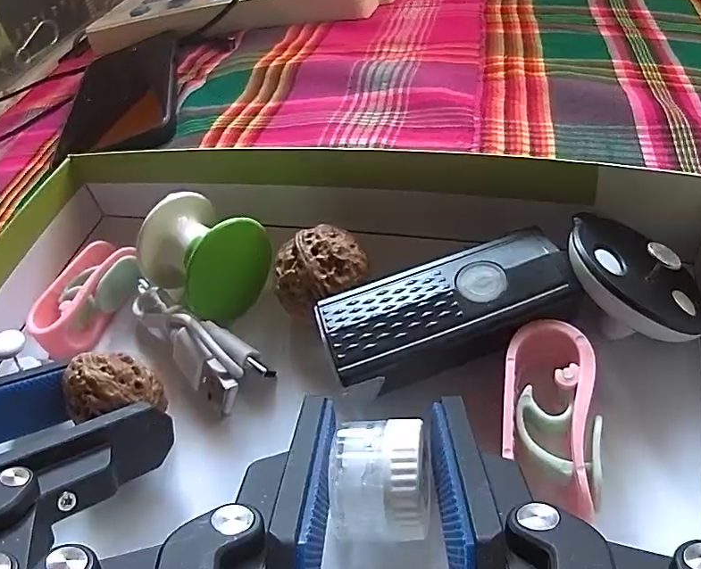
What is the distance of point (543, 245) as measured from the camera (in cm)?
13.9

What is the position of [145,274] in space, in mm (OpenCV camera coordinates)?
(-67, -3, 171)

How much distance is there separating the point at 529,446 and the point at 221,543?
0.07m

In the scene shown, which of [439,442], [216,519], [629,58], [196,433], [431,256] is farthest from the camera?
[629,58]

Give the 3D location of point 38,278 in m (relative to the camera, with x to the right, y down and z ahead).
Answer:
(-0.128, -0.002, 0.200)

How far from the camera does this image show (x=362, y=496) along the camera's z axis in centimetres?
10.9

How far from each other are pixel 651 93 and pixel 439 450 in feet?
0.68

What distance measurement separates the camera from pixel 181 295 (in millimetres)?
168

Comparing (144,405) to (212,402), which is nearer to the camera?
(144,405)

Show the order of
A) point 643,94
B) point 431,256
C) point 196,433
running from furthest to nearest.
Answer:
point 643,94 > point 431,256 > point 196,433

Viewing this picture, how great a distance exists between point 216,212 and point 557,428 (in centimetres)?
14.4

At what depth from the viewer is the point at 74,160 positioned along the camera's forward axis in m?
0.21

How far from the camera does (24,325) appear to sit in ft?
0.64

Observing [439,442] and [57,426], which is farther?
[57,426]

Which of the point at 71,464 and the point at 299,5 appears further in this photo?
the point at 299,5

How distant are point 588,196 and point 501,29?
185 millimetres

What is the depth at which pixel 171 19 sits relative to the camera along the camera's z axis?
363mm

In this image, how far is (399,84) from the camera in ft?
0.83

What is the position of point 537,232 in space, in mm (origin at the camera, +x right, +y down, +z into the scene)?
(51, -14, 144)

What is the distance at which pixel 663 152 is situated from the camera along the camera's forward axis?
0.618ft

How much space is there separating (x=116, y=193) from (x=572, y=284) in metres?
0.18

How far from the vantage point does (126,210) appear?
219 mm

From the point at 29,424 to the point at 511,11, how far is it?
327 mm
